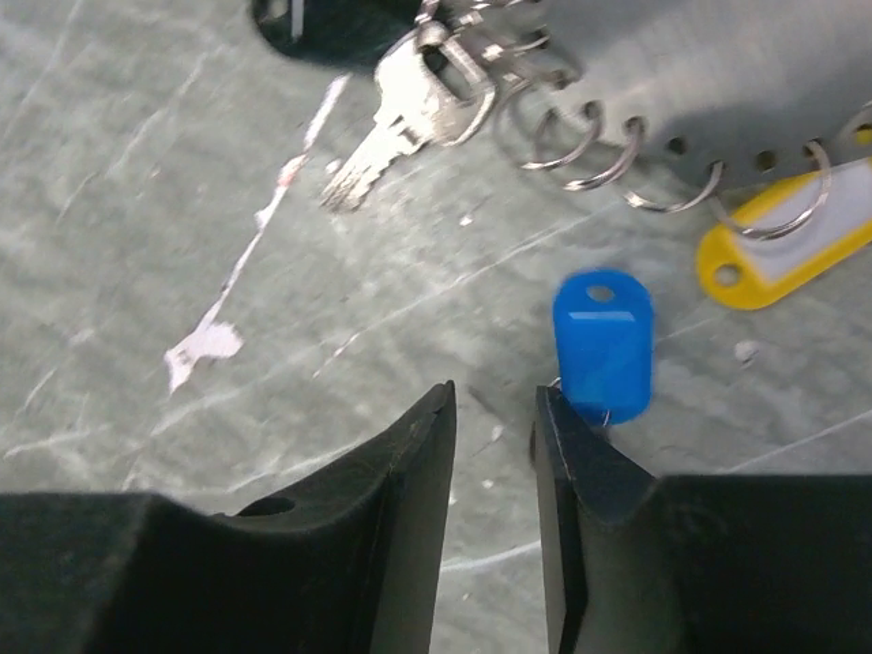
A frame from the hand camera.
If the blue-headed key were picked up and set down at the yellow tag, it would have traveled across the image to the right.
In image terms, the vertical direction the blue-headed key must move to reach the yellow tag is up.
